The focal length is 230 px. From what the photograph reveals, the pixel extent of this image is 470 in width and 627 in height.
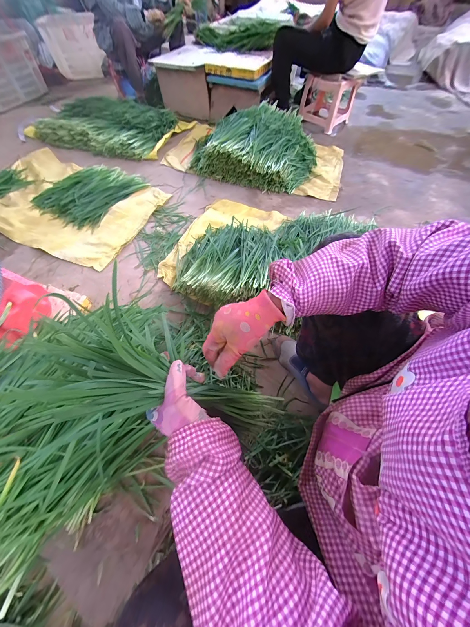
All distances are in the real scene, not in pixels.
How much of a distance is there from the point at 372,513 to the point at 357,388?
177 mm

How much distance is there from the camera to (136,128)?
126.0 cm

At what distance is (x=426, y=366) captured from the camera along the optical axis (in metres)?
0.244

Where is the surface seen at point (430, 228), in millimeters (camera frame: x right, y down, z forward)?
(251, -109, 294)

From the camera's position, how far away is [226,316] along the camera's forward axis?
325mm

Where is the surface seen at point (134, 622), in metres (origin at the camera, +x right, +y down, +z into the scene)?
(-0.093, 0.287, 0.213)

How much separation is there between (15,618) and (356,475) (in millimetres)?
702

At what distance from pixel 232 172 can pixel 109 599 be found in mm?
1388

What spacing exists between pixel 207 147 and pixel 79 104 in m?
0.972

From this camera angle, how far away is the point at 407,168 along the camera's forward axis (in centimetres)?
133.6

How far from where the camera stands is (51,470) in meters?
0.327

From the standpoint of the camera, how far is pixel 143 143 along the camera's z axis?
1296 millimetres

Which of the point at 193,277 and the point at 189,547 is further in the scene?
the point at 193,277

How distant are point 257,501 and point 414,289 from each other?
303 mm

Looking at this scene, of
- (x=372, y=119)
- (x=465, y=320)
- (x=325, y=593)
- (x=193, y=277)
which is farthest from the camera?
(x=372, y=119)

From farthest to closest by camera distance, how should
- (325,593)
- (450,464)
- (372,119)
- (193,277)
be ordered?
(372,119), (193,277), (325,593), (450,464)

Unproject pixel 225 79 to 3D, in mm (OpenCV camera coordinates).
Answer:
(-53, -1334, 1293)

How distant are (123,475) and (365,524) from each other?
0.357 m

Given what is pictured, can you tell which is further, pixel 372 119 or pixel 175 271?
pixel 372 119

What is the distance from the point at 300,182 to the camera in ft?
3.882

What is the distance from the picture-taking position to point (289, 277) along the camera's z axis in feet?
1.030

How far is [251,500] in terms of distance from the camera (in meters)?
0.246

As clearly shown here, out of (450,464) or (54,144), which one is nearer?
(450,464)
